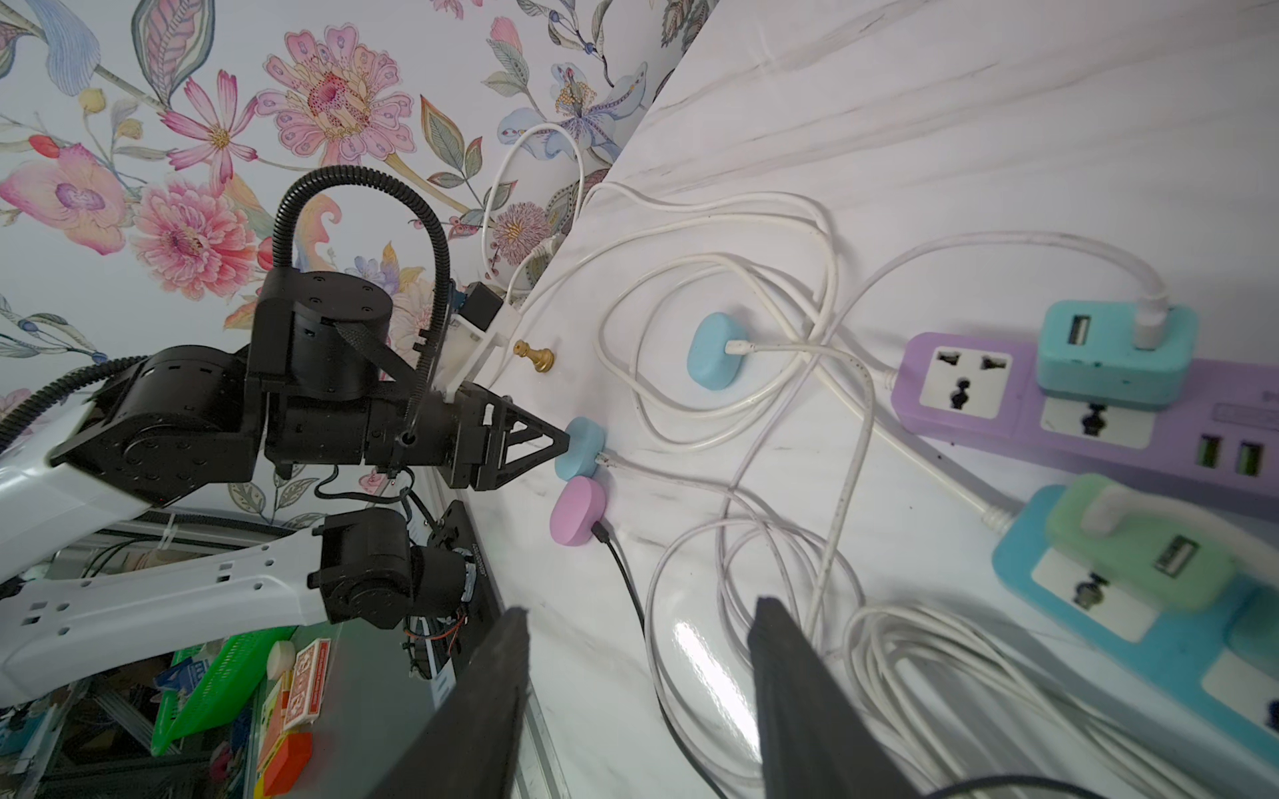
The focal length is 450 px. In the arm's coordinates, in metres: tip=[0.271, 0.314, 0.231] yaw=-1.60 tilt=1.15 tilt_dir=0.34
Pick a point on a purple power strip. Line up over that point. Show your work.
Purple power strip: at (1099, 439)
Spot straight below the gripper: (875, 665)
Error right in the image ≈ 0.115 m
Error up in the image ≈ 0.077 m
Image right, in the arm's axes = (cos(yaw), sin(yaw)) = (cos(-1.60), sin(-1.60)) = (-0.029, -1.000)
Image up, in the arm's axes = (-sin(yaw), cos(yaw)) = (1.000, -0.029)
Move = error right * image right + error up * image up = 0.115 * (-0.029, -1.000) + 0.077 * (1.000, -0.029) = (0.074, -0.117) m
Target = tip + move = (0.271, 0.314) + (0.074, -0.117) = (0.345, 0.197) m
Length of the move = sqrt(0.074^2 + (-0.117)^2) = 0.138 m
Lined up before moving (within 0.02 m)? 0.138 >= 0.02, so no
